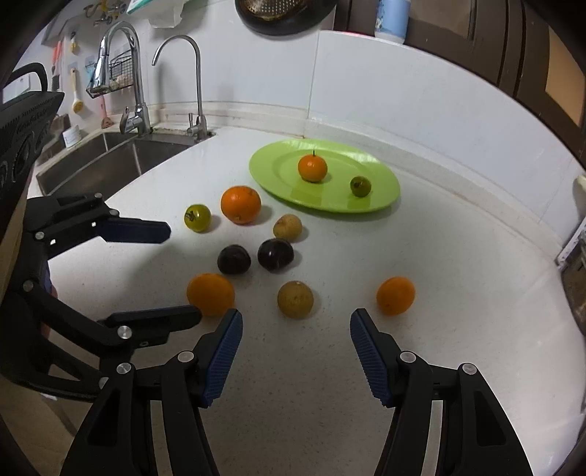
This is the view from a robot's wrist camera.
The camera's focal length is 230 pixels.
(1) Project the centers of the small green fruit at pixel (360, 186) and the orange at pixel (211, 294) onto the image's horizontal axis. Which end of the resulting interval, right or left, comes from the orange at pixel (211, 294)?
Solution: left
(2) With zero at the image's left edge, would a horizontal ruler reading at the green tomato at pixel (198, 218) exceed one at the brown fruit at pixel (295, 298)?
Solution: no
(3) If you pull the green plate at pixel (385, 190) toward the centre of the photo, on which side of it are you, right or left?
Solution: left
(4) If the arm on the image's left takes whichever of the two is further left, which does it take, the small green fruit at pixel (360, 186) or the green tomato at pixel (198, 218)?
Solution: the green tomato
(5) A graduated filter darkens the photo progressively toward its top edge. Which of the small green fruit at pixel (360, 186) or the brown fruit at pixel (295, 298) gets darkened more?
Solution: the small green fruit
